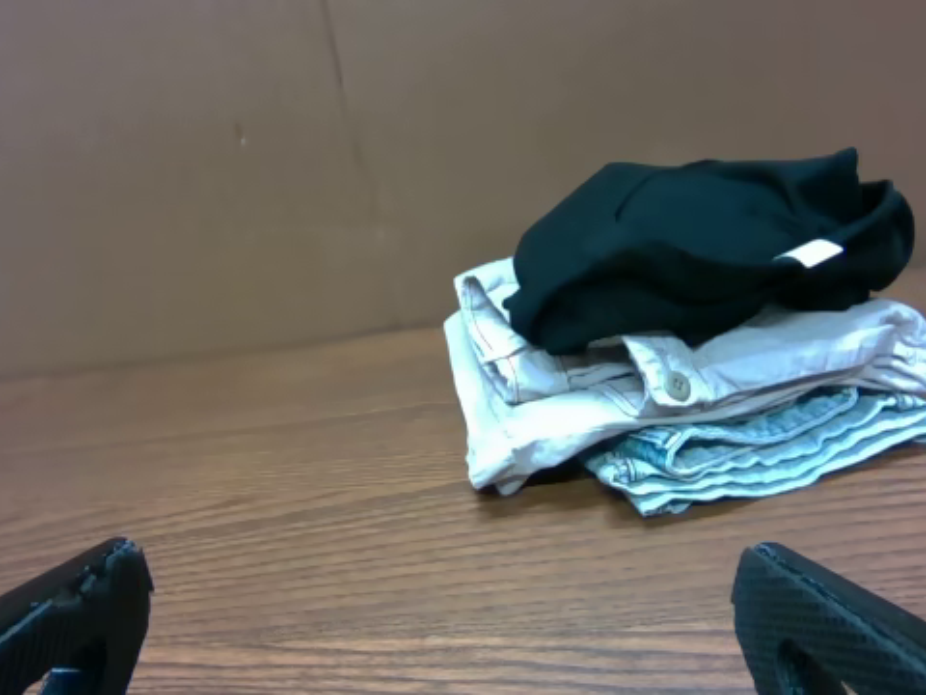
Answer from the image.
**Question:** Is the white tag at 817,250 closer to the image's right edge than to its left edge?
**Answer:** Yes.

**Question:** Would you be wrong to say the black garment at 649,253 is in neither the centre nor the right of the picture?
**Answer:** Yes.

